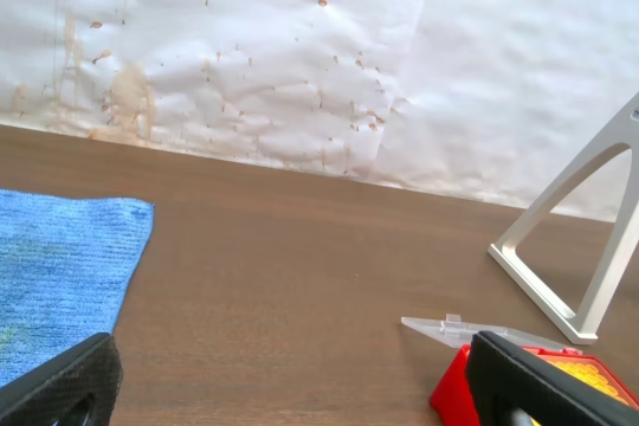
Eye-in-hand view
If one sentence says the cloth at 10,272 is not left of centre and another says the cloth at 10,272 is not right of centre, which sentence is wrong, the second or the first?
the first
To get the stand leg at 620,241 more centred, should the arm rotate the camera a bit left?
no
